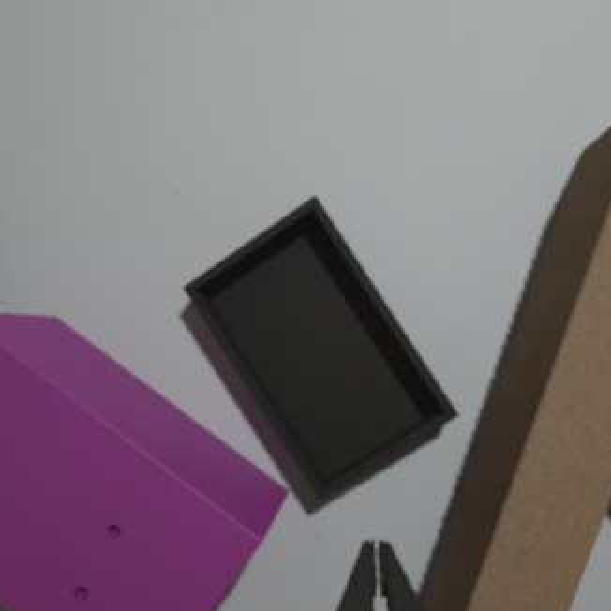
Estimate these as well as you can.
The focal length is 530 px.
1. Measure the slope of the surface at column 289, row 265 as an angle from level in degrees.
0 deg
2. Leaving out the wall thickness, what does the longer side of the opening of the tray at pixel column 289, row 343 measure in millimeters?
105 millimeters
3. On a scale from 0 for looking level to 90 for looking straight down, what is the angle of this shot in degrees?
82 deg
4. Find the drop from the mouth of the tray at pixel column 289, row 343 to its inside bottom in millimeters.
16 millimeters
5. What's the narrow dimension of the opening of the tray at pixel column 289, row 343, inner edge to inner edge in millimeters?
63 millimeters
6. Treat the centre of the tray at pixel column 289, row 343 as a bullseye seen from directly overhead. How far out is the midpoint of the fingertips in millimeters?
58 millimeters
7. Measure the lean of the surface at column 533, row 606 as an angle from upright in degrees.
90 deg
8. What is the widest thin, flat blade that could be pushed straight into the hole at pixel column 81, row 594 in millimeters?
6 millimeters
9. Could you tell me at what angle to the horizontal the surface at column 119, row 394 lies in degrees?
90 deg
